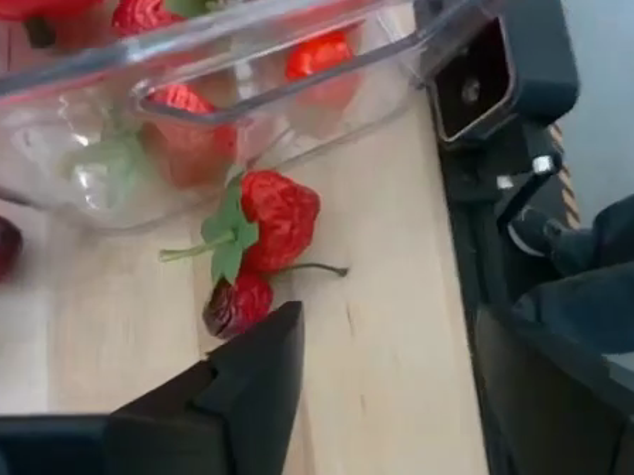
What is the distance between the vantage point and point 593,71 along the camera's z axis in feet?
4.356

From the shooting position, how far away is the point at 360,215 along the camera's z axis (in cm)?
17.2

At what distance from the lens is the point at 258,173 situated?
0.143 metres

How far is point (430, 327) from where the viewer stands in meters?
0.169

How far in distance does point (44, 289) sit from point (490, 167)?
0.164 m

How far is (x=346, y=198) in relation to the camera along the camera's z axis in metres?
0.173

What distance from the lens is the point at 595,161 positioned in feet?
4.142

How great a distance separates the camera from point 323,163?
17.4 cm

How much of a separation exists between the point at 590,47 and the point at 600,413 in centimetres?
163.5

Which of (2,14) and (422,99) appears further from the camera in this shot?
(422,99)

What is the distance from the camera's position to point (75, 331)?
0.148 metres

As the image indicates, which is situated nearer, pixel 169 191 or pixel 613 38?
pixel 169 191

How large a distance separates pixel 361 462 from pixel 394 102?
0.448 ft

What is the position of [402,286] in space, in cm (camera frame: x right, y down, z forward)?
(3.2, 1.8, 17.0)

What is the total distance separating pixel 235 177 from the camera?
0.145 meters

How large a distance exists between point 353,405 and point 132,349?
75 mm

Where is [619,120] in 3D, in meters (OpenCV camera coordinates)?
(0.909, -0.352, 1.309)

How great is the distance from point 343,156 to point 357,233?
31mm

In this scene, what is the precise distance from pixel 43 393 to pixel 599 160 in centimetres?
146.6

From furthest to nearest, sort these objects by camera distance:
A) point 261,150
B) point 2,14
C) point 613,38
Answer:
point 613,38, point 261,150, point 2,14

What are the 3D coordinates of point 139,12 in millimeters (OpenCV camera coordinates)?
(-56, -72, 150)

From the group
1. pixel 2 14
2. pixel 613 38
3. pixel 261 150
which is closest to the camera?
pixel 2 14
